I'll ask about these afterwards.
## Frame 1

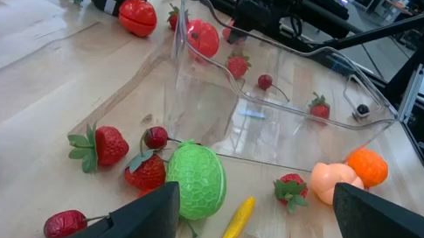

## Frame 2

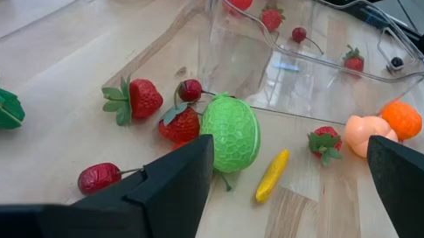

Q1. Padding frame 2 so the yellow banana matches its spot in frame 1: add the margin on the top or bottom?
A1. top

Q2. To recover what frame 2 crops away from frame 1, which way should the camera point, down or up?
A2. up

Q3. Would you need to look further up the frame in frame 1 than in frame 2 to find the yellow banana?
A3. no

